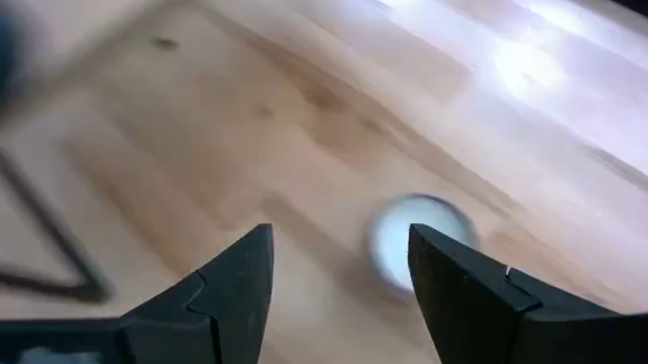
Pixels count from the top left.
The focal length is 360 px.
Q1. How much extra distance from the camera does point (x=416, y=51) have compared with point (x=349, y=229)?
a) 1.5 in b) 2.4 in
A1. b

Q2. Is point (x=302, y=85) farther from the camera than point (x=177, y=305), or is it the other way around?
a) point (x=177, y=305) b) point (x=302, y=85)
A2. b

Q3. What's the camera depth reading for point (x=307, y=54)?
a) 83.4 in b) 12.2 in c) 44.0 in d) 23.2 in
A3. b

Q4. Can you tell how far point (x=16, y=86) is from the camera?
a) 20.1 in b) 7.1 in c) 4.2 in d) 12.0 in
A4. d

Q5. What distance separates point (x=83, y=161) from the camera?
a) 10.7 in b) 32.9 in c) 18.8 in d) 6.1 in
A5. a

